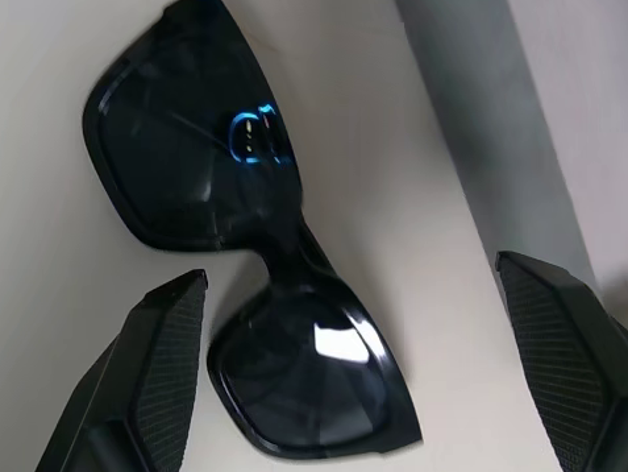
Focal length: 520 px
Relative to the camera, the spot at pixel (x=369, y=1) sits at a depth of 17 centimeters.
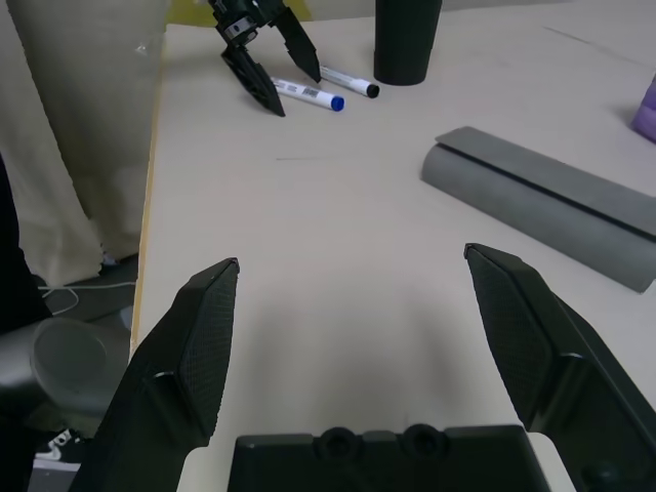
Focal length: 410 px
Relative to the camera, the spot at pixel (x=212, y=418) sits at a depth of 9 centimeters.
